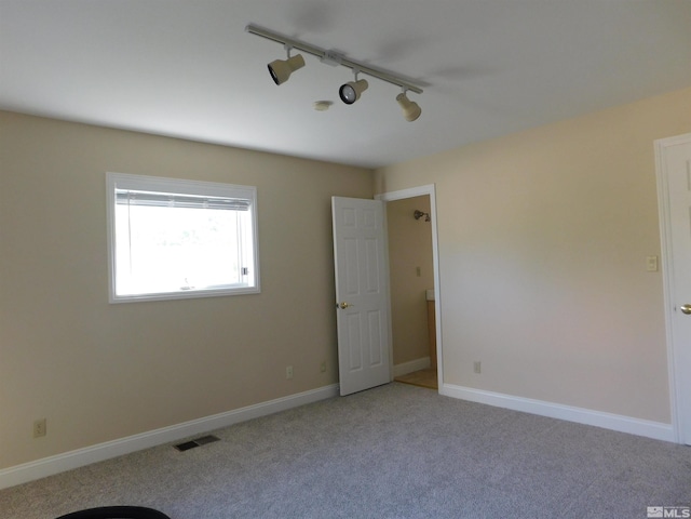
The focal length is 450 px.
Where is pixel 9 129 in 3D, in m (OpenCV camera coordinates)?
(-2.24, -0.87, 2.96)

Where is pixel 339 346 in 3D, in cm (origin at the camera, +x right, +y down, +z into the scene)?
(-6, 90, 461)

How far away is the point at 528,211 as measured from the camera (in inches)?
153

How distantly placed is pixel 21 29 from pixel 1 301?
1754 mm

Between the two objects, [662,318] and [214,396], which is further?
[214,396]

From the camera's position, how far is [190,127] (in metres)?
3.45

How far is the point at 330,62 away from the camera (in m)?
2.38

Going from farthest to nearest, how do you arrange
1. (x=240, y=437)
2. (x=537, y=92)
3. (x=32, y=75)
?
1. (x=240, y=437)
2. (x=537, y=92)
3. (x=32, y=75)

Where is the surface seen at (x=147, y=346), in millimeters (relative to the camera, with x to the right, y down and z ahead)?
(-1560, 684, 3510)

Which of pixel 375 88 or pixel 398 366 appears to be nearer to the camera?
pixel 375 88

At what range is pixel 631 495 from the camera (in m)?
2.45

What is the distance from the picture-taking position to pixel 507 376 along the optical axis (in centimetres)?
404

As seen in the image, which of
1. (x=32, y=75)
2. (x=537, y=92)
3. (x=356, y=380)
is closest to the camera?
(x=32, y=75)

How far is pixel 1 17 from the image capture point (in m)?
1.93

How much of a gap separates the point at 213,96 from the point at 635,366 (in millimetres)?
3535

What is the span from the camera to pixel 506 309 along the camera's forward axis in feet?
13.3

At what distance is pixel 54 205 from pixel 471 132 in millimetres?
3310

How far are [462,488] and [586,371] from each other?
161 cm

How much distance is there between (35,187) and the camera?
10.0 feet

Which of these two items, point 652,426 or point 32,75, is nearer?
point 32,75

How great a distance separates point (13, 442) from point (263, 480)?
1.66 metres

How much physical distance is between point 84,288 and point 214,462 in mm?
1556

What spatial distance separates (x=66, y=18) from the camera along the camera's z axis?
1.96 metres
